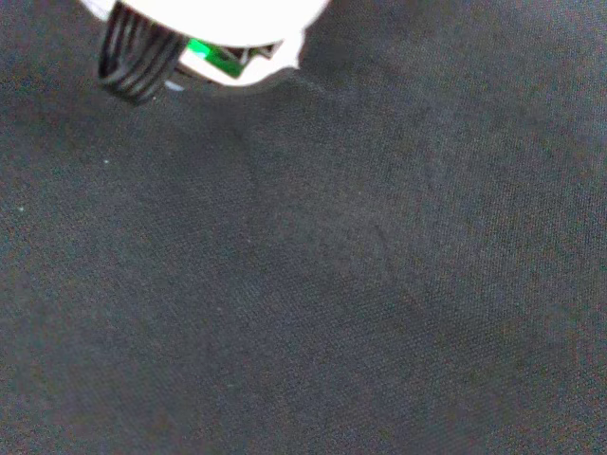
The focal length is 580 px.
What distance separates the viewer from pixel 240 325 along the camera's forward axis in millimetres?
122

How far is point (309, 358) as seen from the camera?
123 millimetres

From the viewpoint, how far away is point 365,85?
15.0 cm

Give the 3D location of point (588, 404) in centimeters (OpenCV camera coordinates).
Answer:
(6.5, 4.0, 13.4)

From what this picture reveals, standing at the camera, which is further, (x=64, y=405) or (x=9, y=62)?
(x=9, y=62)

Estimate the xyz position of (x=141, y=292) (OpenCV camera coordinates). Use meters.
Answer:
(-0.034, 0.013, 0.120)

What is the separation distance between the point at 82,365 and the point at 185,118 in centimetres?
5.9

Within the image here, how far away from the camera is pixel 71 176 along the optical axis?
12.5cm

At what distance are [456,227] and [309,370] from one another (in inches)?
2.01

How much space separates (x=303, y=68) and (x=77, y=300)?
0.08m

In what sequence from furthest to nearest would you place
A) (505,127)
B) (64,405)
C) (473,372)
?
(505,127) → (473,372) → (64,405)

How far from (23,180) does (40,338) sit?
34 mm

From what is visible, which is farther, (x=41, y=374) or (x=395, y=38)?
(x=395, y=38)

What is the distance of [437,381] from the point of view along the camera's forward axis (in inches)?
5.02

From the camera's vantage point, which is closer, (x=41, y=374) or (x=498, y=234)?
(x=41, y=374)

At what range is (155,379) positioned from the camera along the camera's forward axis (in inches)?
4.53

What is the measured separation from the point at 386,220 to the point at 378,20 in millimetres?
58

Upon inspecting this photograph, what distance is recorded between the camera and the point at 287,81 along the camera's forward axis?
14.5 centimetres

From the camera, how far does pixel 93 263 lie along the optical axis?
0.393ft

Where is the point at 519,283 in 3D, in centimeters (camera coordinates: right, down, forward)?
(5.1, 1.3, 14.0)

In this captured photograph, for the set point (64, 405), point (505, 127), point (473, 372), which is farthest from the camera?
point (505, 127)

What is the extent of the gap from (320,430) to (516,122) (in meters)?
0.10

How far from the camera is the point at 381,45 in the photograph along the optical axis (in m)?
0.15
